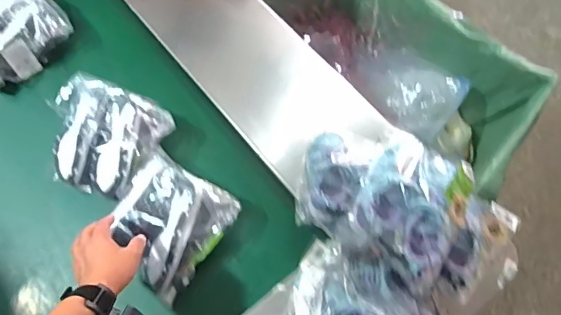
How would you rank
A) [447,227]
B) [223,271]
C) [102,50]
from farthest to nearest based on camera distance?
[102,50] → [223,271] → [447,227]

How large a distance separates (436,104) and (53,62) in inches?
36.79

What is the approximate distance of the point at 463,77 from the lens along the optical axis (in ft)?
3.85

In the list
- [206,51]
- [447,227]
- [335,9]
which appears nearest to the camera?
[447,227]

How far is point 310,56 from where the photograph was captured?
3.443ft

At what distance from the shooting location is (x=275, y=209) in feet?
2.80

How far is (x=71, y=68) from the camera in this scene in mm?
983

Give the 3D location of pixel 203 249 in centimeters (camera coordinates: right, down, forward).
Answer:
(-13.0, 15.6, 75.1)

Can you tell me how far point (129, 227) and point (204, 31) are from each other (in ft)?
1.97

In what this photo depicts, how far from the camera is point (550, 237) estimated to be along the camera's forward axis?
5.138 feet

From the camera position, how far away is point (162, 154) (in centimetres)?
81.6

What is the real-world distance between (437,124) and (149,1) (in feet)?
2.69

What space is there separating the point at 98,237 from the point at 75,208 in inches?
8.45

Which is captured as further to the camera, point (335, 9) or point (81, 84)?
point (335, 9)

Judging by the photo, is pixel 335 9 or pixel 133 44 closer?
pixel 133 44

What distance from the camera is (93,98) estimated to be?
828 millimetres

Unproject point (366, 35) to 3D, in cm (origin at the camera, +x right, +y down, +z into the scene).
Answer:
(26.5, -37.7, 136.7)

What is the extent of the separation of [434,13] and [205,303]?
35.85 inches

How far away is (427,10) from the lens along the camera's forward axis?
116.2 cm

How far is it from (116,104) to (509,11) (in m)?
1.80

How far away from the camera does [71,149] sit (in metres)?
0.83

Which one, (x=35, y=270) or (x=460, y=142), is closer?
(x=35, y=270)

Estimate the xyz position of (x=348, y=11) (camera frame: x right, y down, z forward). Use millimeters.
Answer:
(206, -440, 1333)
